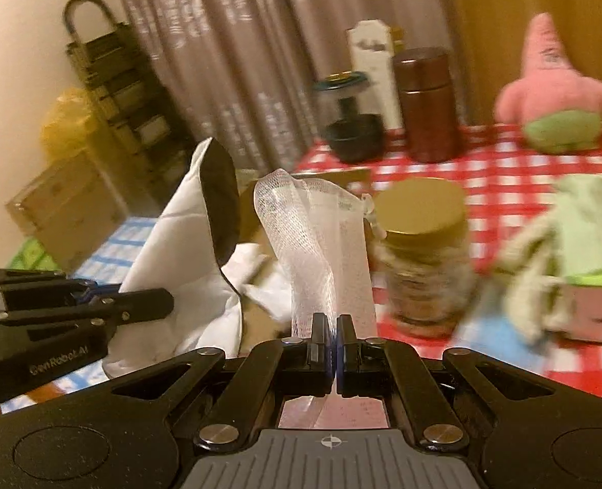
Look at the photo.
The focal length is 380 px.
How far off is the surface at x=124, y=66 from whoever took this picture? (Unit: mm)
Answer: 1921 mm
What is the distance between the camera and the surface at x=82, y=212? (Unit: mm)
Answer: 1424 mm
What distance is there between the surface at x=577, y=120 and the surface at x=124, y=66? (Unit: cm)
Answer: 225.4 cm
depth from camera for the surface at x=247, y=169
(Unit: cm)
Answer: 220.1 cm
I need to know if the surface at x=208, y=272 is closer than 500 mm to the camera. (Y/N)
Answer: Y
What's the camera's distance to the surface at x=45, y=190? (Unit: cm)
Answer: 127.8 cm
